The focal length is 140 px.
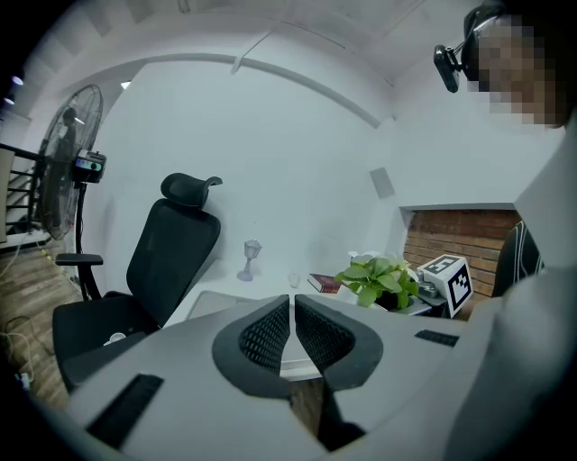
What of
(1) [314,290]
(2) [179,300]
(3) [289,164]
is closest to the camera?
(2) [179,300]

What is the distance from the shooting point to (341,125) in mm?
829

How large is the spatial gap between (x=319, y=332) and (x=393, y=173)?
113.6 centimetres

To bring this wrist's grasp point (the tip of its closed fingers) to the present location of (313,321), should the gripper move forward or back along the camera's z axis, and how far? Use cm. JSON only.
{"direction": "back", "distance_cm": 3.0}

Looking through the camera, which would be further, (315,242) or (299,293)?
(315,242)

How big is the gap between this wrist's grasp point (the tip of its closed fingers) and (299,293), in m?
0.552

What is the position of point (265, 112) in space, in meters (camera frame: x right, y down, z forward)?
(-0.148, -0.735, 0.696)

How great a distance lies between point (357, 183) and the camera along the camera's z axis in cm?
88.6

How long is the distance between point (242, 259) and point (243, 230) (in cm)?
16.4

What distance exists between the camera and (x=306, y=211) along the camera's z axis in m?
0.804

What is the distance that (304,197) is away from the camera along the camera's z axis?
2.609ft

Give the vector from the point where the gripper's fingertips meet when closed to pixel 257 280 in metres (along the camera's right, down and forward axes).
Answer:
(-0.157, 0.188, 0.497)

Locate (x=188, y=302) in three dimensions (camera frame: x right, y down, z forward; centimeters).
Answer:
(-26.7, 19.8, 28.8)

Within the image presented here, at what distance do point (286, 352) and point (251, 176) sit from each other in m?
0.767

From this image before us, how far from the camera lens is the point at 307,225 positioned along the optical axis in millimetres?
813

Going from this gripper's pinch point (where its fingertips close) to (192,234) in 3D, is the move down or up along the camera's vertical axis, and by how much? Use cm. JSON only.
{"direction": "up", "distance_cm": 3.4}

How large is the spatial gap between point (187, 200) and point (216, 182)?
141mm

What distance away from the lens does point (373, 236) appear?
91.9cm

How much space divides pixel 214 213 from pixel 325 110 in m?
1.049

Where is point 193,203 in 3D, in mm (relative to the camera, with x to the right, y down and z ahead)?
(-358, -99, 444)

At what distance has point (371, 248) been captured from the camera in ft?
2.988

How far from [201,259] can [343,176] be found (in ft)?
3.046

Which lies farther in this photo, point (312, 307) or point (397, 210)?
point (397, 210)

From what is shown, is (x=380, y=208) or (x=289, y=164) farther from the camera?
(x=380, y=208)

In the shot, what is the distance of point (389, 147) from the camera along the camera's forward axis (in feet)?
2.994

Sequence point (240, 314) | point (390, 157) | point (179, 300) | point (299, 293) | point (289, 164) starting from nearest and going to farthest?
point (240, 314) < point (179, 300) < point (299, 293) < point (289, 164) < point (390, 157)

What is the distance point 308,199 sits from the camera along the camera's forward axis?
0.803 m
